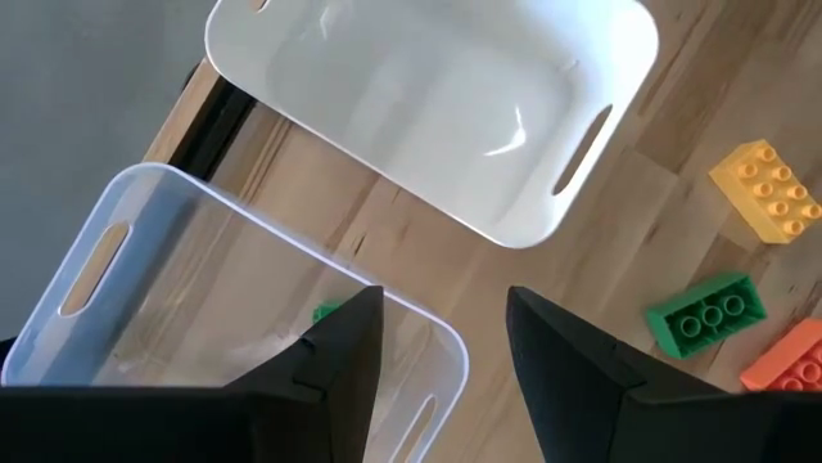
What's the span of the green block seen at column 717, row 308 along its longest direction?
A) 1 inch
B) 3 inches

B

